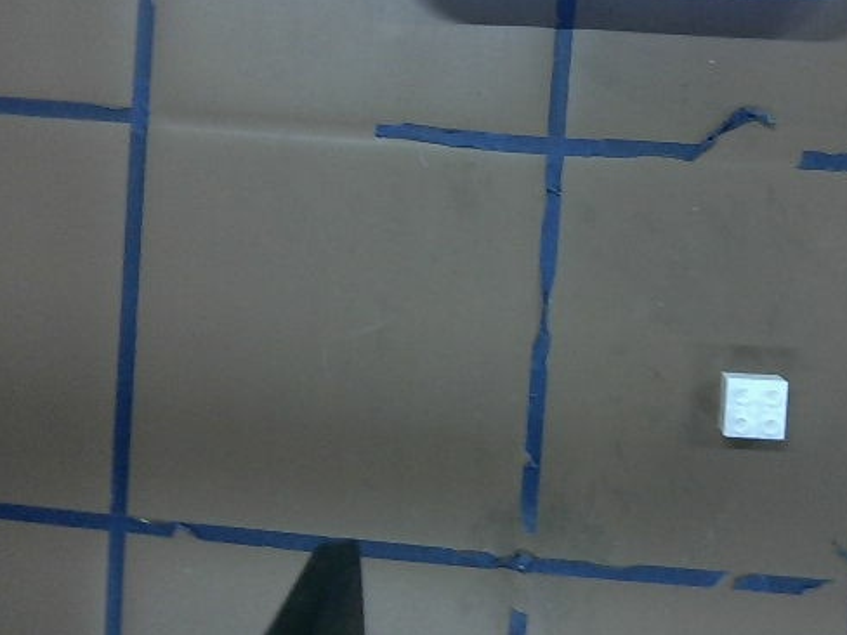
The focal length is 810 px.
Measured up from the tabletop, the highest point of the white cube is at 0.9in.
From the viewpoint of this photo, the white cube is 16.9in away.
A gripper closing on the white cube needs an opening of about 1.4in.
